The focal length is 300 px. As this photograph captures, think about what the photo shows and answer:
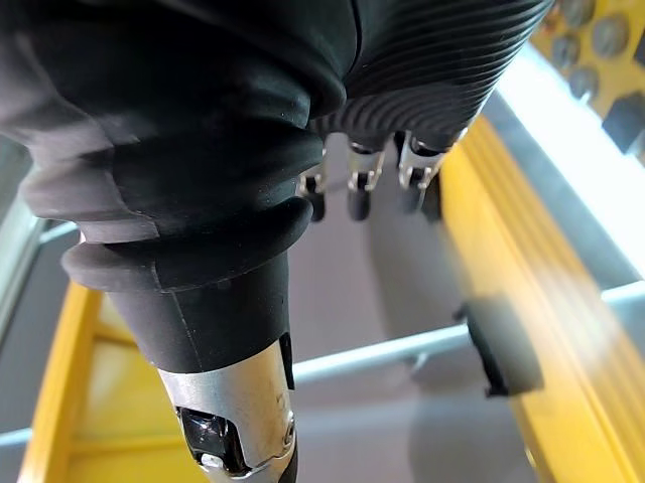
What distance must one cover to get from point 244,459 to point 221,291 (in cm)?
5.5

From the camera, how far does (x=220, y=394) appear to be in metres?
0.084

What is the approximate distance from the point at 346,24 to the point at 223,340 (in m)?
0.075

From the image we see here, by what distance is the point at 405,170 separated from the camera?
0.174m

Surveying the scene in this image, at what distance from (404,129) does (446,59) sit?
1.23 inches

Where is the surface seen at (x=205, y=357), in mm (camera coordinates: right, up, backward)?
(-28, -27, -78)

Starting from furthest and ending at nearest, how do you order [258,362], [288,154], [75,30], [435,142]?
[435,142]
[258,362]
[288,154]
[75,30]

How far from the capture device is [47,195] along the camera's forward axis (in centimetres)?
5.2

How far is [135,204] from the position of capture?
52 mm

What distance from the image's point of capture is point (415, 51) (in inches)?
2.98

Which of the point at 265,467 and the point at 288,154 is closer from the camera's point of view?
the point at 288,154

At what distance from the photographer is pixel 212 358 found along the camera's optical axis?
7.8cm

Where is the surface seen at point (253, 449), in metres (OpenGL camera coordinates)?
(-0.018, -0.058, -0.090)

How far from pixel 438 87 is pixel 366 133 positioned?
0.030 m

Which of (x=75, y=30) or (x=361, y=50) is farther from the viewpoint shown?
(x=361, y=50)

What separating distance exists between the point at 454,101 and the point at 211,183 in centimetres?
8.3

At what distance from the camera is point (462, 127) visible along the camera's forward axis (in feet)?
0.378

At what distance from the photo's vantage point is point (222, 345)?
0.078 m

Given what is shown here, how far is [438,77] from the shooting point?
0.284 feet

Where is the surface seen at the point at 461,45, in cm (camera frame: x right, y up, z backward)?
(3.7, 5.2, -7.6)

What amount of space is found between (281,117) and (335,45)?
0.056 ft

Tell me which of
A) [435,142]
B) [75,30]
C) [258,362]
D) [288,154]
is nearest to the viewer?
[75,30]

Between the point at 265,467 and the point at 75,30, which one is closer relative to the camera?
the point at 75,30
